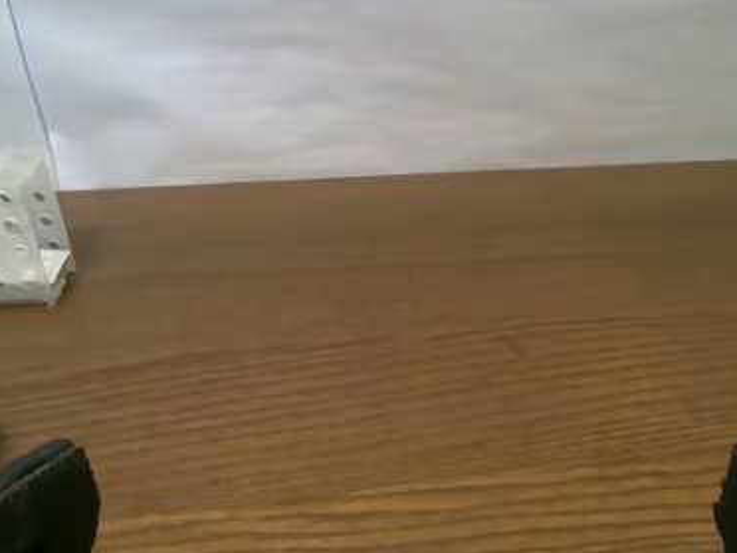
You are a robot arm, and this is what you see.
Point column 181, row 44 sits 55.8 centimetres from the camera.
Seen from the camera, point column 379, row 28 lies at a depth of 56.8 centimetres.
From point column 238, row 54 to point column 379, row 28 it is 12.4 centimetres.
